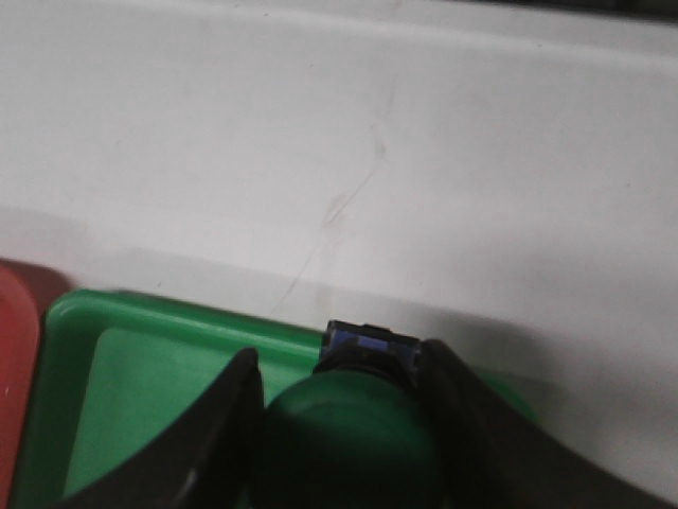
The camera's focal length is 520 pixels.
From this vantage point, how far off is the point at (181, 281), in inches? 11.2 inches
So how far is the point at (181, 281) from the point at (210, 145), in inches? 3.0 inches
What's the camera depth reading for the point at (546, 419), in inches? 9.9 inches
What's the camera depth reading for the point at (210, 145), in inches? 11.4 inches
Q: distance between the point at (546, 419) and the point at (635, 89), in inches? 6.6 inches
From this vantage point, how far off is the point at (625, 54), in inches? 10.3 inches
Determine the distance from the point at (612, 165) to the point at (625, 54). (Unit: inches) 2.2 inches
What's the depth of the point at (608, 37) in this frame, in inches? 10.3 inches
